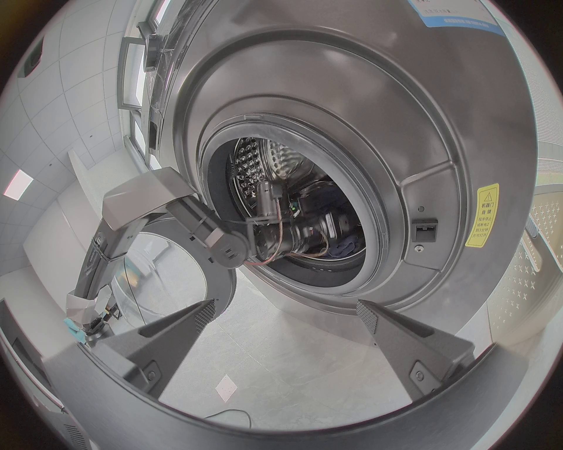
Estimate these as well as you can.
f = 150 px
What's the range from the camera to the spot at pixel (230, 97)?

Its depth is about 118 mm.

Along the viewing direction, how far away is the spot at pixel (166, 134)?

Maybe 211 mm.

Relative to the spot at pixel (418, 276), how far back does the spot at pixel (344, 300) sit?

Just about 126 mm.

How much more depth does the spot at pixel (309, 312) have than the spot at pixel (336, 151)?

The spot at pixel (309, 312) sits 305 mm further back.

